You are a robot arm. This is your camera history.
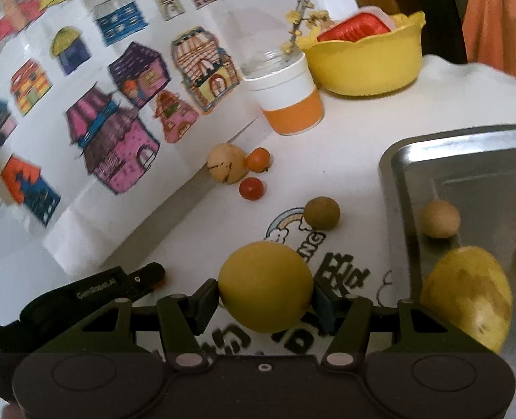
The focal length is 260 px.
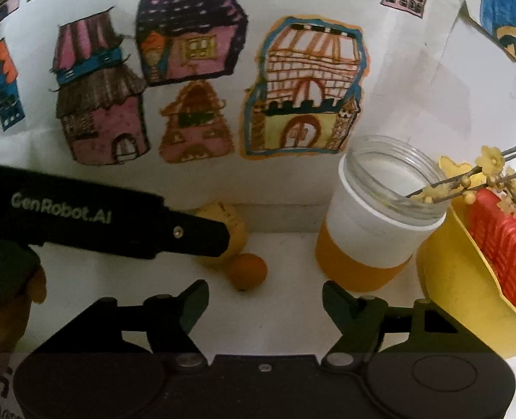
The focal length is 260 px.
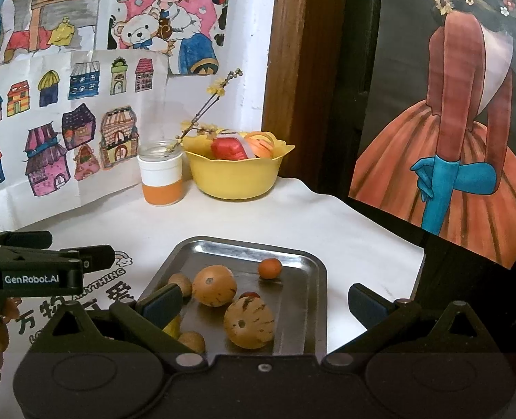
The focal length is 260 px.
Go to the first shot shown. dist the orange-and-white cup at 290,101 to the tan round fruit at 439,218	9 in
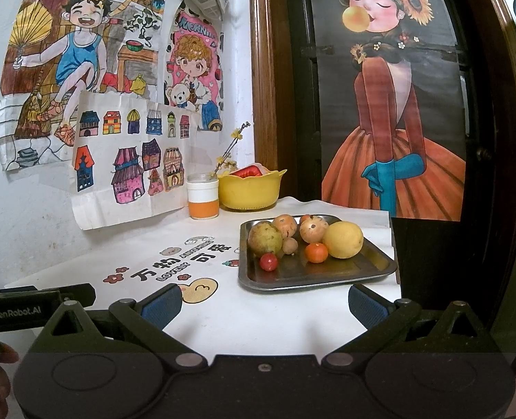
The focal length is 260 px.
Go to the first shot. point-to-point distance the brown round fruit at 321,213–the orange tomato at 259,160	5 in
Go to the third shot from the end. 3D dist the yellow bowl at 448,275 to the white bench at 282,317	5 in
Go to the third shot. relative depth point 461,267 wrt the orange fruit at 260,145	3 in
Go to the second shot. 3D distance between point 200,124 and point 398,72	6 in
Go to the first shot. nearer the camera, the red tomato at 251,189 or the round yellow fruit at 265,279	the round yellow fruit
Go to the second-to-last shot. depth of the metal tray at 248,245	14 in
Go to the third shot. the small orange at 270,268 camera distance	12 in
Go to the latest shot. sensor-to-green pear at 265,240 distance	15 in
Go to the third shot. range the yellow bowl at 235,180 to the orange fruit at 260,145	4 in
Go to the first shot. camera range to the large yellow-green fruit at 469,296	3 in
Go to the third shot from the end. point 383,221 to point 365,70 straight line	4 in
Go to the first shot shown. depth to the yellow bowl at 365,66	10 in
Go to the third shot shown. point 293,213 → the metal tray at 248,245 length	6 in
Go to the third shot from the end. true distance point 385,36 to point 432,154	5 in
